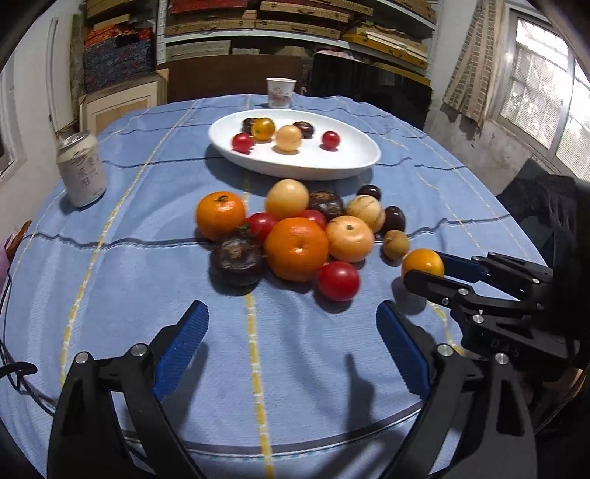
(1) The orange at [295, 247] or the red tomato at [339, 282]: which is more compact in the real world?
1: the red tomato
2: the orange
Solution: 1: the red tomato
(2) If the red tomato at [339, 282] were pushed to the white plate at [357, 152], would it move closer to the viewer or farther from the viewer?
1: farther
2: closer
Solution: 1: farther
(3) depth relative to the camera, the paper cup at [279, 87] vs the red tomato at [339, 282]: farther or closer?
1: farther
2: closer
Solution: 1: farther
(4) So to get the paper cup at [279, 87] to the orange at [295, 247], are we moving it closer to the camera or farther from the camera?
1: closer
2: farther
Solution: 1: closer
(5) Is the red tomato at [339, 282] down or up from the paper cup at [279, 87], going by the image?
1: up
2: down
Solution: 2: down
